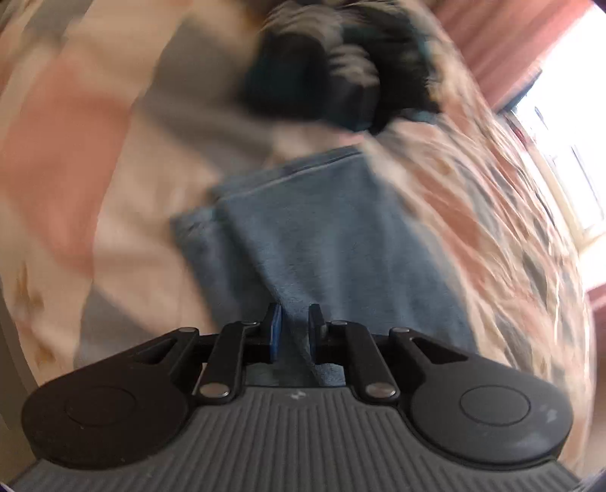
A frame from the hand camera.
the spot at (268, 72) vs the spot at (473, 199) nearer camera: spot at (268, 72)
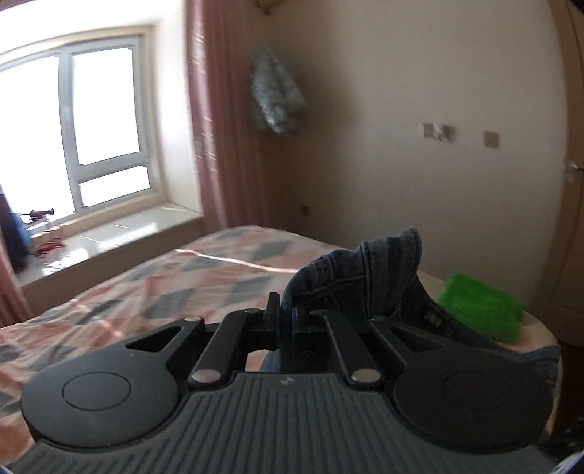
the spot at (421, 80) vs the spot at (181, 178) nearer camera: spot at (421, 80)
